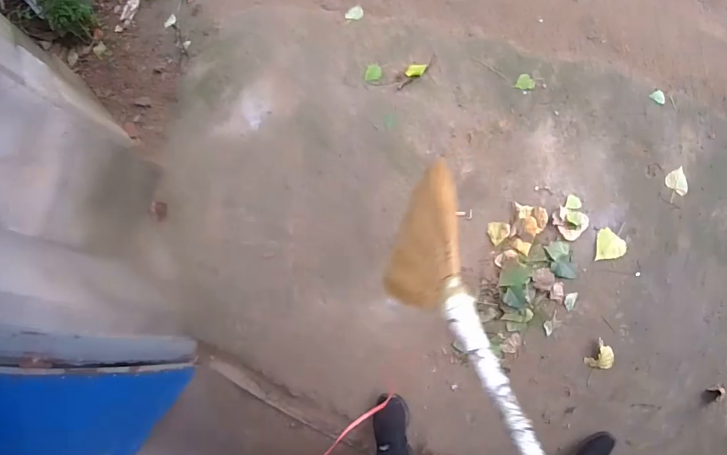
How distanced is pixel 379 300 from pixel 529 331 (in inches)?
17.36

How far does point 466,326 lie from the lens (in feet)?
2.224

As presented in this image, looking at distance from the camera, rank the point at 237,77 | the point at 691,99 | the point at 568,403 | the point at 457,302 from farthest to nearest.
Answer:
1. the point at 237,77
2. the point at 691,99
3. the point at 568,403
4. the point at 457,302

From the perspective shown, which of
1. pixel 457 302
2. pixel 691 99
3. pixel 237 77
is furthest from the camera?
pixel 237 77

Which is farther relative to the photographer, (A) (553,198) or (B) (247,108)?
(B) (247,108)

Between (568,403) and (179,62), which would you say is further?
(179,62)

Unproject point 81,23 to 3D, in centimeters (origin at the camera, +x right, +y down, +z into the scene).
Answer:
(-154.7, -102.2, 166.0)

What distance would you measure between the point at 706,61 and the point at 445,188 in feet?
4.414

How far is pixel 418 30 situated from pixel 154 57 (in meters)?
1.304

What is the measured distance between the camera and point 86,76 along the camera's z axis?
1845 mm

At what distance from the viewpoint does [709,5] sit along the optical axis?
1143 millimetres

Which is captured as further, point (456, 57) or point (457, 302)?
point (456, 57)

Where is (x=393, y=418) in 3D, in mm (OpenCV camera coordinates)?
(72, 541, 1093)

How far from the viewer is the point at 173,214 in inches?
57.10

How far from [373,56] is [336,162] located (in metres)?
0.447

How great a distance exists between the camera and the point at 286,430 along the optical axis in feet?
4.278

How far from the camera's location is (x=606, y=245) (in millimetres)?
1095

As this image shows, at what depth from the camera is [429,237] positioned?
84.8 cm

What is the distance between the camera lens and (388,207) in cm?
126.6

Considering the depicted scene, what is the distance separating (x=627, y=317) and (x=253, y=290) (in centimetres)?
115.1

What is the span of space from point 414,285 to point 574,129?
0.800 meters

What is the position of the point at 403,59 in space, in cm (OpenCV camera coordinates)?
(13.9, -61.1, 143.9)

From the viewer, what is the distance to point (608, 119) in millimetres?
1209
